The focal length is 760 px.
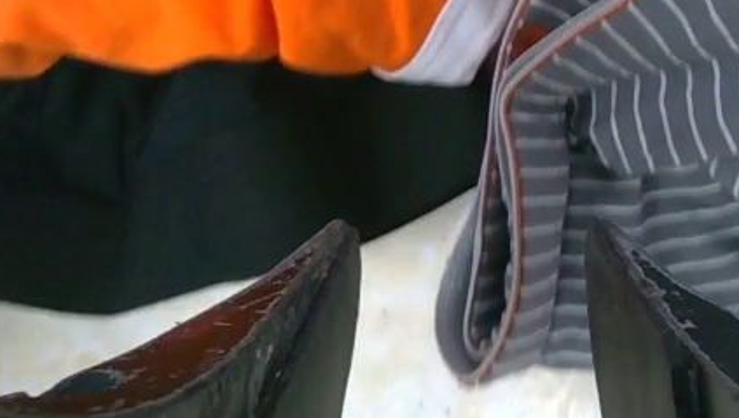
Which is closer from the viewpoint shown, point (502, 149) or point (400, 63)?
point (502, 149)

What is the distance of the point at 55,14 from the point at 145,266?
77 millimetres

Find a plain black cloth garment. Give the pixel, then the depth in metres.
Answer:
(102,195), 0.238 metres

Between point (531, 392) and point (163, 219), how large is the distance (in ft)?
0.367

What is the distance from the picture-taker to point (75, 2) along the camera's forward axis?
0.575ft

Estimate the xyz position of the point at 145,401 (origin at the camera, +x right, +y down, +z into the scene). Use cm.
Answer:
(-1.9, 1.6, 7.0)

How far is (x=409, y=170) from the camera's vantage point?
19.8cm

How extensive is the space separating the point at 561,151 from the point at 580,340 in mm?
53

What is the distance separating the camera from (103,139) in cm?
23.2

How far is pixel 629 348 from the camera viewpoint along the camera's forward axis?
99 mm

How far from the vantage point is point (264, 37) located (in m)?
0.176

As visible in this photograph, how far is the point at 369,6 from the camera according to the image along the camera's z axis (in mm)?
174

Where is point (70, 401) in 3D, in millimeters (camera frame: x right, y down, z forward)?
(-25, 16, 71)

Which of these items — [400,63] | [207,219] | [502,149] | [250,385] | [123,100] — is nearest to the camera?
[250,385]

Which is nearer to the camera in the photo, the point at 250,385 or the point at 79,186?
the point at 250,385

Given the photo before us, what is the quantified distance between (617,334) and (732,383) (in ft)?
0.125

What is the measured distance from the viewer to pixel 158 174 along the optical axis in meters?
0.216

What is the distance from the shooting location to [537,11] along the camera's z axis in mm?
164
